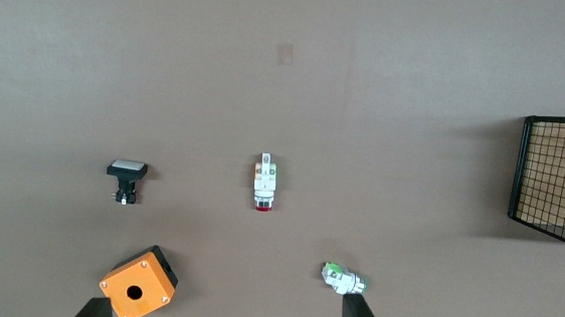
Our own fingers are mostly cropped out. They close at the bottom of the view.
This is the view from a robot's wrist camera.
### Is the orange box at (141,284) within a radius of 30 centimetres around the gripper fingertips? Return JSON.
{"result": false}

